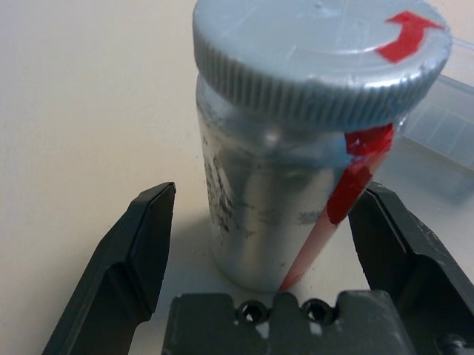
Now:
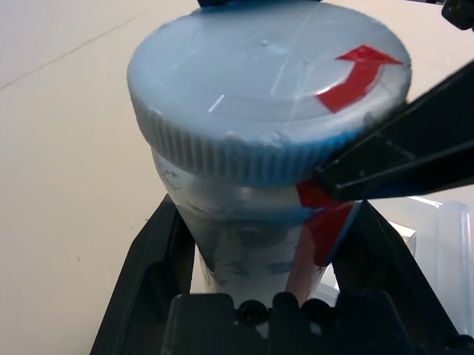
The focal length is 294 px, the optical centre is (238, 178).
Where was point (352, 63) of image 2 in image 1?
moved
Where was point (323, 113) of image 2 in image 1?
moved
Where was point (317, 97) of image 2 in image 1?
moved
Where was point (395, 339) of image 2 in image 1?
on the gripper
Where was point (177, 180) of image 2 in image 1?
moved
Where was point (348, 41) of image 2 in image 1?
moved
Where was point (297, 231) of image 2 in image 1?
on the gripper
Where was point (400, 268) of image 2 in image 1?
on the gripper
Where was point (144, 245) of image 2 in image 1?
on the gripper
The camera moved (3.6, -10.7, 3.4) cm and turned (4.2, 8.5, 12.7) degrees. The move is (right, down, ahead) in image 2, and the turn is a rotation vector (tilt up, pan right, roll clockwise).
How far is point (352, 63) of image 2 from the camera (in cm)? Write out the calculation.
Match in image 1: it moved, so can't triangulate
Estimated depth ≈ 6.1 cm
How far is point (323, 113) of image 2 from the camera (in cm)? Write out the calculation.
Match in image 1: it moved, so can't triangulate
Estimated depth ≈ 5.4 cm
